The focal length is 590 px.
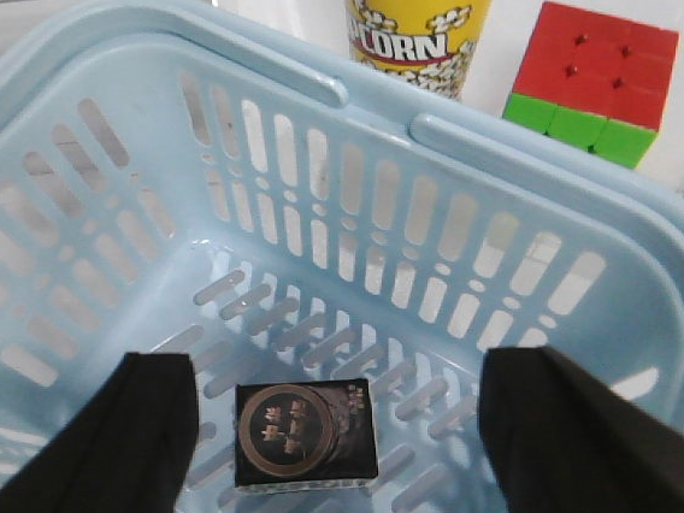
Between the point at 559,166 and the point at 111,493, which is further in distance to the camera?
the point at 559,166

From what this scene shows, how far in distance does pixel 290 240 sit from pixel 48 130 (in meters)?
0.15

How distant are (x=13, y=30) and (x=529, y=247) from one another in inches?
19.73

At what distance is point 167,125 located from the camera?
32.1 cm

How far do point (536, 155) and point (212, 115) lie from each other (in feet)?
0.53

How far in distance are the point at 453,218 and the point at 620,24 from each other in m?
0.22

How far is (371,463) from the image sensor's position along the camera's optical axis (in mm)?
326

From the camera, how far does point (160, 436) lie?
89 mm

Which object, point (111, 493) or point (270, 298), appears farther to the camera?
point (270, 298)

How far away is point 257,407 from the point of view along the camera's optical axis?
0.32 meters

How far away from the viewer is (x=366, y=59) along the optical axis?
412 millimetres

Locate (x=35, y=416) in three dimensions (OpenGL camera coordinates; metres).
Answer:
(-0.168, -0.087, -0.327)

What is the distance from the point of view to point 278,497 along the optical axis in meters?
0.34

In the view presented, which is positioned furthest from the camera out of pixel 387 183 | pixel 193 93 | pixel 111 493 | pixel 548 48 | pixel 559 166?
pixel 548 48

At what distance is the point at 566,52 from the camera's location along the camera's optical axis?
383 mm

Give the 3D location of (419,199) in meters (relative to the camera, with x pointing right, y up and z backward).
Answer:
(0.036, 0.027, -0.276)

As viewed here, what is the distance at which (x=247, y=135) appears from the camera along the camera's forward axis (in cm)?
30.4

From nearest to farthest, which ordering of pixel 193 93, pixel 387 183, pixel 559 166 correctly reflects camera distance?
pixel 559 166 < pixel 387 183 < pixel 193 93

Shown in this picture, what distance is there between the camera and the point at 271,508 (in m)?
0.34

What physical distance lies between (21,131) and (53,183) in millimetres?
44

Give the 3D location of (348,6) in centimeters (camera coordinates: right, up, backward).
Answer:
(0.4, 16.6, -39.0)

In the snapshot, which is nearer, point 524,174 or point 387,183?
point 524,174

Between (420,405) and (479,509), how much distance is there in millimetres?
64
